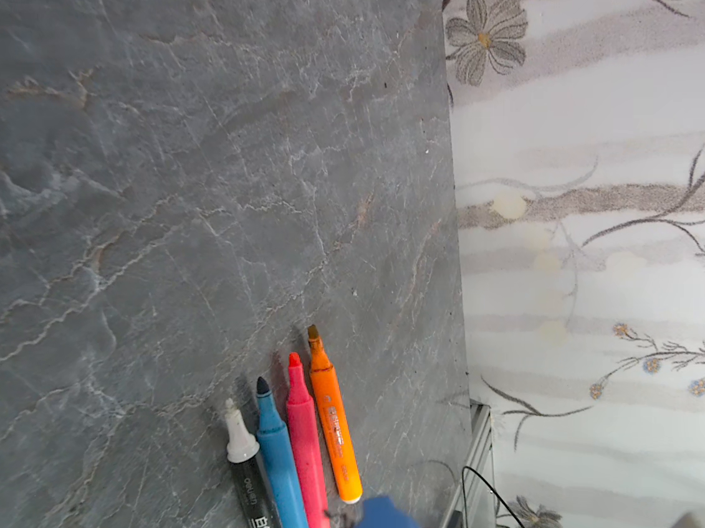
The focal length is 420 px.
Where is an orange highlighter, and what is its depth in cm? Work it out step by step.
Pixel: (335, 431)
Edge pixels: (311, 326), (353, 503)
Size in pixels = sqrt((353 - 311)^2 + (503 - 326)^2) = 182 px
Real size: about 11.8 cm
Distance from the camera = focal length * real size / size in pixels = 420 * 11.8 / 182 = 27.2 cm
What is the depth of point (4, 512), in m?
0.120
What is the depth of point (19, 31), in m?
0.121
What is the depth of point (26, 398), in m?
0.124
